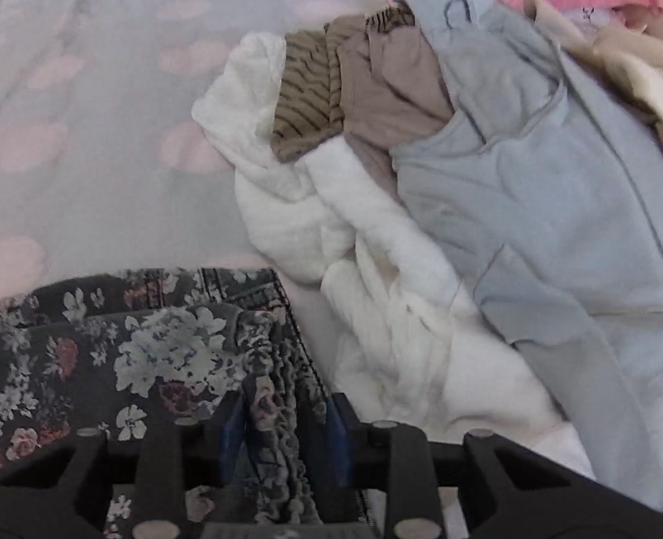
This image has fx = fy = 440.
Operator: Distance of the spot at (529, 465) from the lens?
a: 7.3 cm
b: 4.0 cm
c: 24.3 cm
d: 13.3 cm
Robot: a
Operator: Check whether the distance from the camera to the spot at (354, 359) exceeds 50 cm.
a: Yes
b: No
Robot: b
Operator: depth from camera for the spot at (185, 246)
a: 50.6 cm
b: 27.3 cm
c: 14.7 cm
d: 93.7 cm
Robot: b
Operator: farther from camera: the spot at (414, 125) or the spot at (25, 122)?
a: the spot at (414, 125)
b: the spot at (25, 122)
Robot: b
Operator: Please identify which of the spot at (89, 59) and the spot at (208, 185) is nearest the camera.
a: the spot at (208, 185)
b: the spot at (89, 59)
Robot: a
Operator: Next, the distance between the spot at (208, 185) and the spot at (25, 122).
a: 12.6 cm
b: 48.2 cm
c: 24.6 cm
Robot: c
